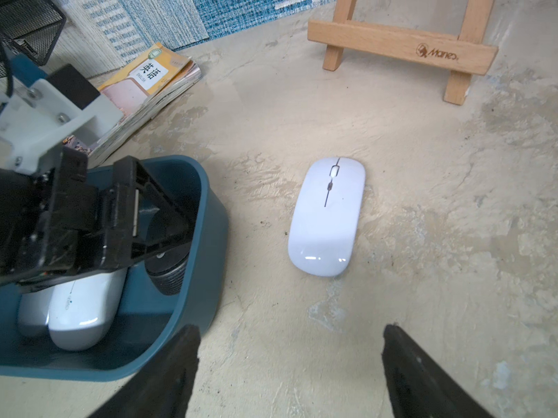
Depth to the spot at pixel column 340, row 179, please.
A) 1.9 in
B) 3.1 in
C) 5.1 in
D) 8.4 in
D)
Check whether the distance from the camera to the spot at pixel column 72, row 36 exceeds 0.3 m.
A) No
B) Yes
B)
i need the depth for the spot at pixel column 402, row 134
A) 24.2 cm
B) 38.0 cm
A)
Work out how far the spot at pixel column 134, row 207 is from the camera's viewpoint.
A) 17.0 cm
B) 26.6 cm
A)
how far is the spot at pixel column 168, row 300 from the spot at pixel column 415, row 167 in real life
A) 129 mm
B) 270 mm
B)
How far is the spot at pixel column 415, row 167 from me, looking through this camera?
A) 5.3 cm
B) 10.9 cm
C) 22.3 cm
C)
